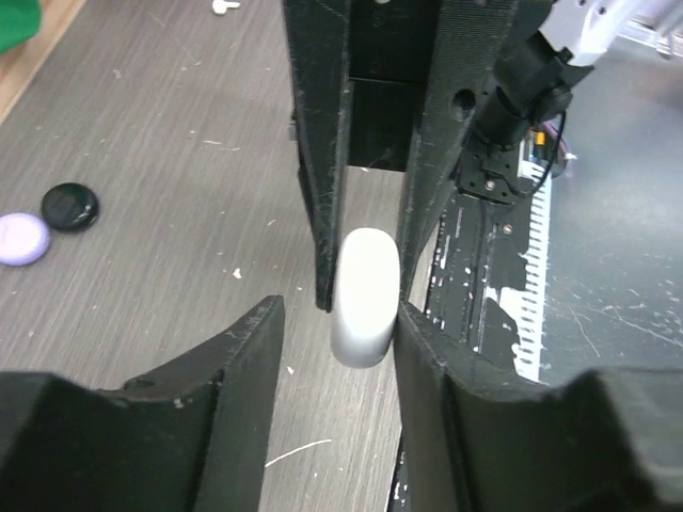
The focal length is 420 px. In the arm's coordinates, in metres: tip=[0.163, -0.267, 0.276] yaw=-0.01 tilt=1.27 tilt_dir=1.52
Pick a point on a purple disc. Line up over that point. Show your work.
Purple disc: at (25, 234)
Where the gripper would land: (335, 305)
Gap right in the picture ≈ -0.253 m
Gap up in the picture ≈ 0.114 m
Picture right, in the arm's axes = (cos(yaw), sin(yaw)) = (cos(-0.01), sin(-0.01)) = (1.000, -0.010)
Picture up, in the arm's axes = (-sin(yaw), cos(yaw)) = (0.010, 1.000)
Move = gap right × picture right + gap up × picture up = -0.253 × (1.000, -0.010) + 0.114 × (0.010, 1.000) = (-0.252, 0.117) m
New position = tip + move = (0.163, -0.267) + (-0.252, 0.117) = (-0.089, -0.150) m
Distance to move = √((-0.252)² + 0.117²) = 0.278 m
Already lined up (within 0.02 m)? 0.278 ≥ 0.02, so no
